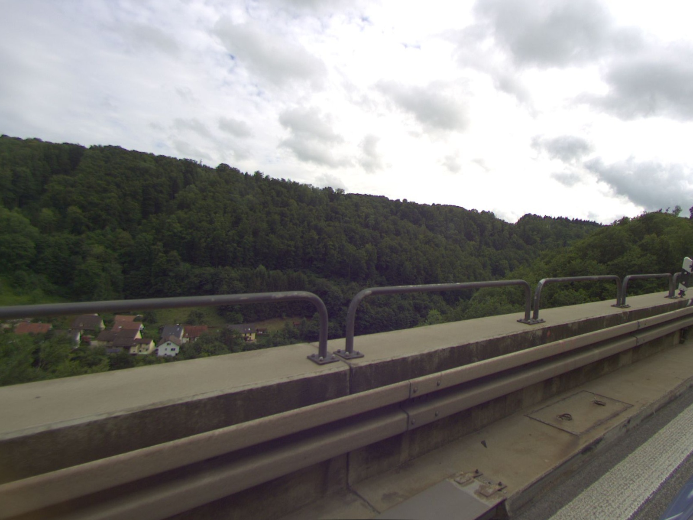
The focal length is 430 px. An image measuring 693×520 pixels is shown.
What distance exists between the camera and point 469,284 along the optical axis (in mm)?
3364

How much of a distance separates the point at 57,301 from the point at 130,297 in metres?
0.25

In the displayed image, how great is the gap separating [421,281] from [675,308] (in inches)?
201

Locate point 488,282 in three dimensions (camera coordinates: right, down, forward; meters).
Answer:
(1.16, 0.18, 3.45)

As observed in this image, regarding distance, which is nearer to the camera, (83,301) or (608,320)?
(83,301)

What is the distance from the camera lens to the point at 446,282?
10.3 ft

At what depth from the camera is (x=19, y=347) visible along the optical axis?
14178mm

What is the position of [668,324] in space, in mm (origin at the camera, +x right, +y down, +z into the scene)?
(4488, 871, 5787)

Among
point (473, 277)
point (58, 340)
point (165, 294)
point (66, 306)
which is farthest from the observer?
point (58, 340)

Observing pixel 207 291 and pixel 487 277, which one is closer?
pixel 207 291

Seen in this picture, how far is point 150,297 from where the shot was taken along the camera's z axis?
6.32 feet

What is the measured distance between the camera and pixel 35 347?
44.4 feet

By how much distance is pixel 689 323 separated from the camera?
6.50 metres

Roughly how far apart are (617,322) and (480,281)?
2753 mm

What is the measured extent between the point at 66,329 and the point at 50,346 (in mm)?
673

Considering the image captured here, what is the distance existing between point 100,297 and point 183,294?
0.32 metres

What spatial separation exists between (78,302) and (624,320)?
5.61m

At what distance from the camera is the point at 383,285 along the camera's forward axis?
111 inches

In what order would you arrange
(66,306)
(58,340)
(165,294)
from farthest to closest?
1. (58,340)
2. (165,294)
3. (66,306)

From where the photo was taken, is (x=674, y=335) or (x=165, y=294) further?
(x=674, y=335)

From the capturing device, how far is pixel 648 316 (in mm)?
5097

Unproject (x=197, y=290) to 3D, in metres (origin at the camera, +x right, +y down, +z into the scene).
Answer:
(-0.68, 0.13, 2.01)

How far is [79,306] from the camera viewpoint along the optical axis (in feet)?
5.81
